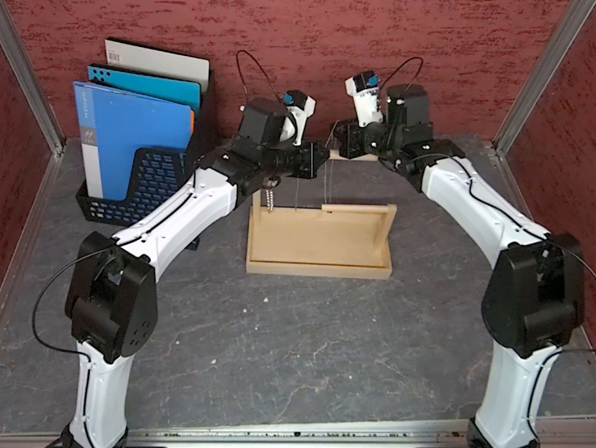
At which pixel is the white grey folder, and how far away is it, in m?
(154, 62), 0.997 m
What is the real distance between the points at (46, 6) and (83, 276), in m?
0.70
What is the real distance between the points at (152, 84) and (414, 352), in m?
0.73
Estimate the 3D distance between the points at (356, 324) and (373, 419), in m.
0.17
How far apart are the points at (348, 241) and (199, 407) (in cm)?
45.7
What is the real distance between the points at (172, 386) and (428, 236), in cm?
63.2
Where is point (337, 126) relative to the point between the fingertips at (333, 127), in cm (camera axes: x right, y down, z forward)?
0.4, 0.1, -2.0
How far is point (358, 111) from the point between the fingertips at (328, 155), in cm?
9.8
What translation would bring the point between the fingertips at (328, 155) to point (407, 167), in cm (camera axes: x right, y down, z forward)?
9.1, 3.0, -17.5
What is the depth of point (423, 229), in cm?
106.4
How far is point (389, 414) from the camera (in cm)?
81.7
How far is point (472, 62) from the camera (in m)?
1.08
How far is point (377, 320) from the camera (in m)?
0.93
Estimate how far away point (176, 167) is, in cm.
86.9
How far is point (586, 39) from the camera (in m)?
0.96
